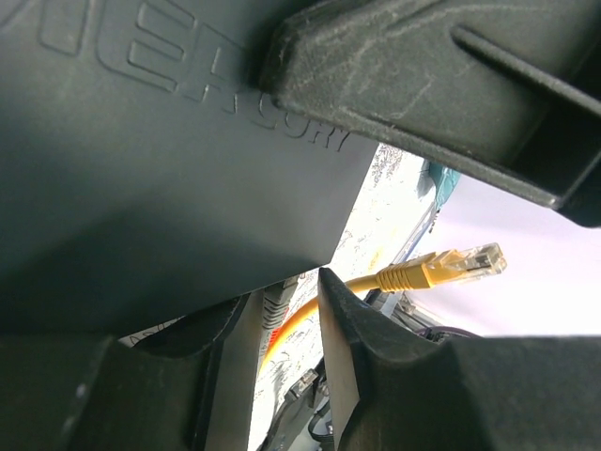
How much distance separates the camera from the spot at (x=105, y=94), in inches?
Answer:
1.8
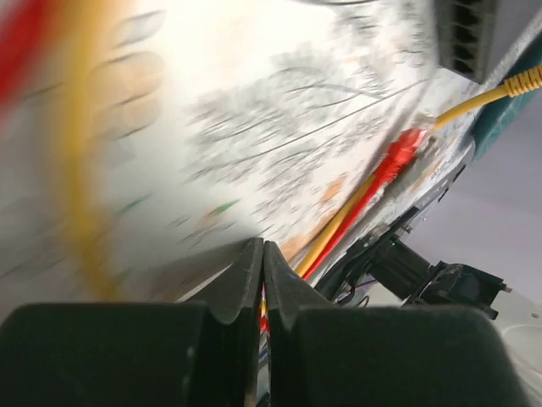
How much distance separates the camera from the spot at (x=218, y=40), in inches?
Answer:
2.8
